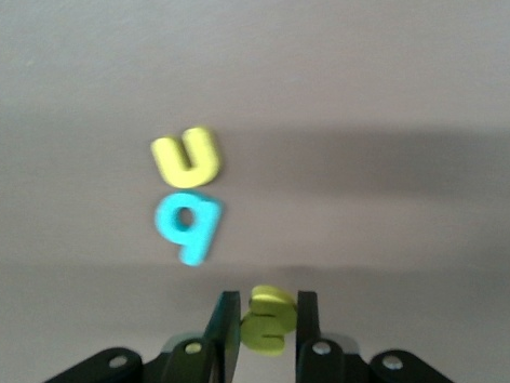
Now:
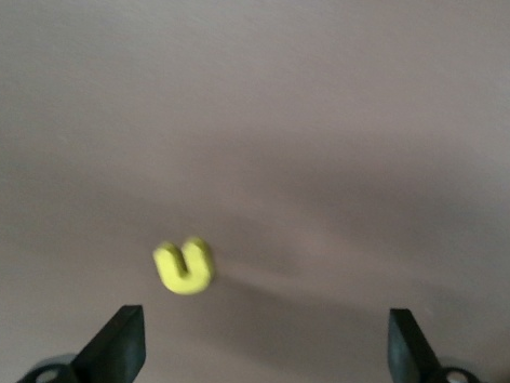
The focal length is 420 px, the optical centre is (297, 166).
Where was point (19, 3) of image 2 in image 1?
out of view
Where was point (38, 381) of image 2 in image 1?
on the gripper
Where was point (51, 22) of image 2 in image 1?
out of view
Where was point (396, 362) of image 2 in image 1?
on the gripper
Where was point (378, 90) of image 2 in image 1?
out of view
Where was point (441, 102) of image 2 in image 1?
out of view
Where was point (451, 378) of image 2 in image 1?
on the gripper
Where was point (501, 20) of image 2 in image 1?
out of view
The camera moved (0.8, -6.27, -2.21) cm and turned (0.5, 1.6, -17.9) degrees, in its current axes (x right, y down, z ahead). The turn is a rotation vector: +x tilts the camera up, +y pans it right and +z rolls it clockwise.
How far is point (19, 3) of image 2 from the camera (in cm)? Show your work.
Match in image 1: out of view, so can't triangulate
Depth by eye ≈ 18.3 cm
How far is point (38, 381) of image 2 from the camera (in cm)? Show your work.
Match in image 1: it moves with the camera, so can't triangulate
Depth by eye ≈ 10.2 cm
